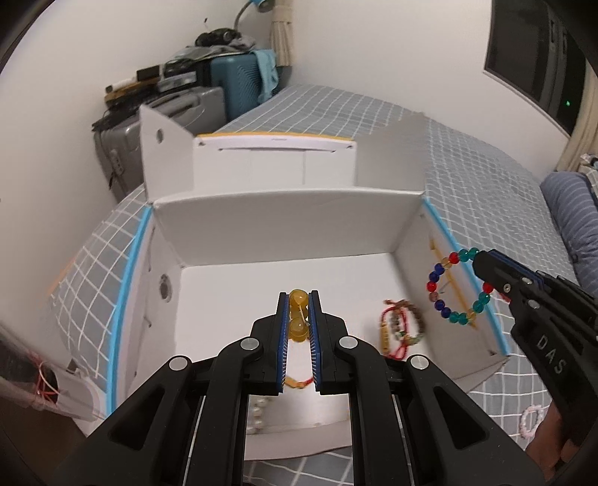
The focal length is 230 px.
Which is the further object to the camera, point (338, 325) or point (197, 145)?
point (197, 145)

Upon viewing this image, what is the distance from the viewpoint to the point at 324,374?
2.43 inches

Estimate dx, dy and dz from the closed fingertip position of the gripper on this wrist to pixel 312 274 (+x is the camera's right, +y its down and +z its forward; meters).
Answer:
(0.021, 0.005, 0.180)

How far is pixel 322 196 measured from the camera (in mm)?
244

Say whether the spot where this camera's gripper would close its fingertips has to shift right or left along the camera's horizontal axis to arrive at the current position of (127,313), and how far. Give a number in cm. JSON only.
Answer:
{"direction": "left", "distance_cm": 13.5}

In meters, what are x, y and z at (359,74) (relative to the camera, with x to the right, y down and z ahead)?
(0.307, -0.839, 0.870)

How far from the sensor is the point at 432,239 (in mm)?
252

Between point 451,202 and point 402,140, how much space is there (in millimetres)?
315

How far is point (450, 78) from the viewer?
2.257 feet

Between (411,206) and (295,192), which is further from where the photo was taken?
(411,206)

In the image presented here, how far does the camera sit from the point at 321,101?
0.863 m

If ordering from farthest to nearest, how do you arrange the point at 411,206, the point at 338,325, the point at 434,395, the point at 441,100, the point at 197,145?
the point at 441,100, the point at 197,145, the point at 411,206, the point at 338,325, the point at 434,395

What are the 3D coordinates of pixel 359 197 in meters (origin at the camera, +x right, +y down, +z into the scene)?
(0.071, -0.054, 0.252)

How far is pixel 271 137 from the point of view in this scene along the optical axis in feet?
1.374

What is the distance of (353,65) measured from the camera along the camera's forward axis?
0.847 metres

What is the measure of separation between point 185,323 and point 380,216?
280mm

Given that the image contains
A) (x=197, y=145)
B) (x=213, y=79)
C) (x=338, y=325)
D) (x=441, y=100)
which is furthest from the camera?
(x=441, y=100)

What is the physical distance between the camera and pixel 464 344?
190mm

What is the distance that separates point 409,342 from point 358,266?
0.132 meters

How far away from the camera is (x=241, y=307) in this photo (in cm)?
27.1

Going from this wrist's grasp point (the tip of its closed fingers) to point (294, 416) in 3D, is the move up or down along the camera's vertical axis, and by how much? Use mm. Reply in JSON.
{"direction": "down", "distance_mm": 143}

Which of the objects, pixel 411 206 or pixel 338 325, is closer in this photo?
pixel 338 325

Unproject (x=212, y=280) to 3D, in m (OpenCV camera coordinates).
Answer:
(-0.113, 0.047, 0.290)

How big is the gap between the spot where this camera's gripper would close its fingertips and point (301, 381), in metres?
0.142

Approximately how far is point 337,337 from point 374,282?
251 millimetres

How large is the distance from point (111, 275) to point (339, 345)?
35.3 cm

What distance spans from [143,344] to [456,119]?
4.430 feet
